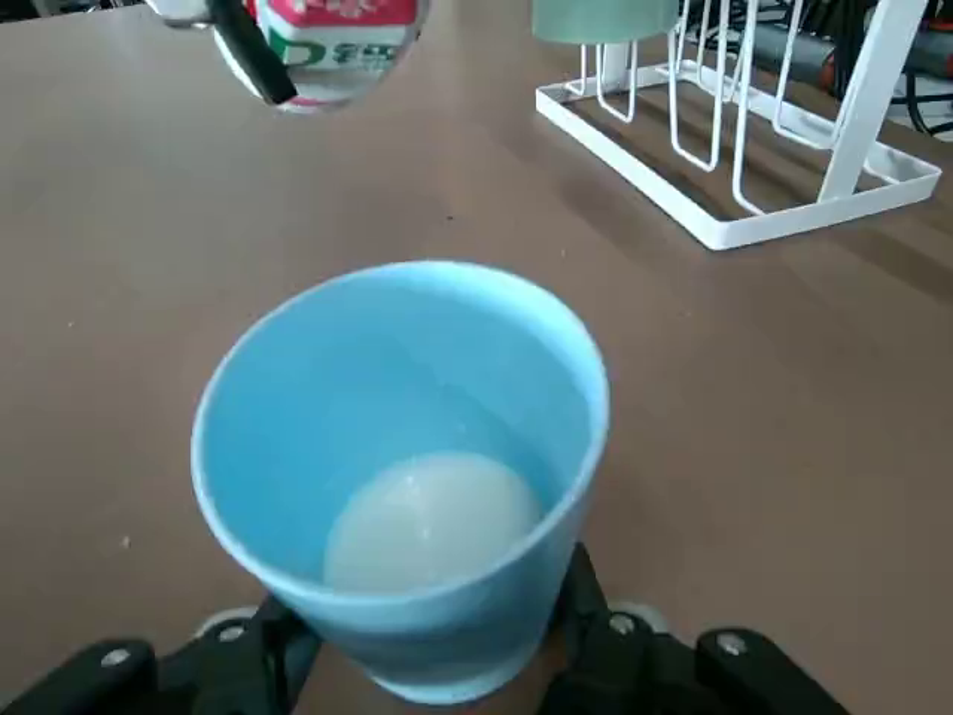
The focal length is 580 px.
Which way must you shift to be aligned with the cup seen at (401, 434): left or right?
Should be left.
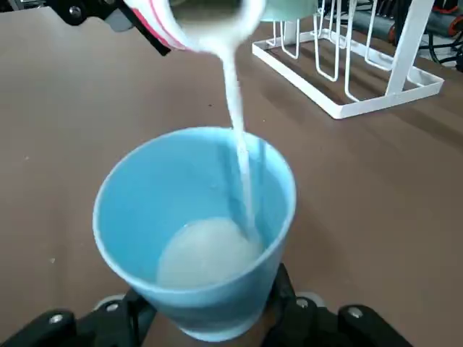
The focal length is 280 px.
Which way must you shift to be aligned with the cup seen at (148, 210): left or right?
Should be left.
